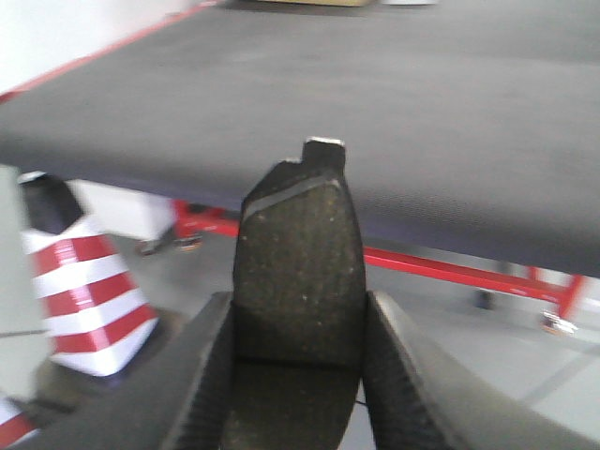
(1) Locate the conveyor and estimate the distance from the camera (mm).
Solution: 328,104, 827 millimetres
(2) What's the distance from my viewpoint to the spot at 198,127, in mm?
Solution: 782 millimetres
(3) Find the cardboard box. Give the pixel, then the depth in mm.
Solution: This image doesn't seem to have a cardboard box in it.
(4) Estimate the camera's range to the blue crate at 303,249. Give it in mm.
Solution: This image doesn't seem to have a blue crate in it.
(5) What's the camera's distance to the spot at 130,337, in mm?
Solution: 1300 millimetres
